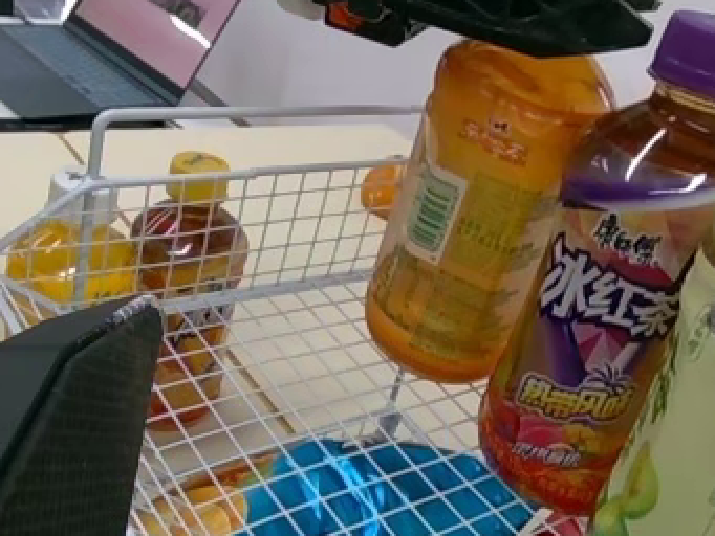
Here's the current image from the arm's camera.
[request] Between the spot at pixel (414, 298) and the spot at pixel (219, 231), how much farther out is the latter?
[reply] around 12.7 cm
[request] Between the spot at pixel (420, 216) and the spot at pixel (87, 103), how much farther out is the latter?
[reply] around 78.2 cm
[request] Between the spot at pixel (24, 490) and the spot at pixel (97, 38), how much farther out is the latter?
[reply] around 120.0 cm
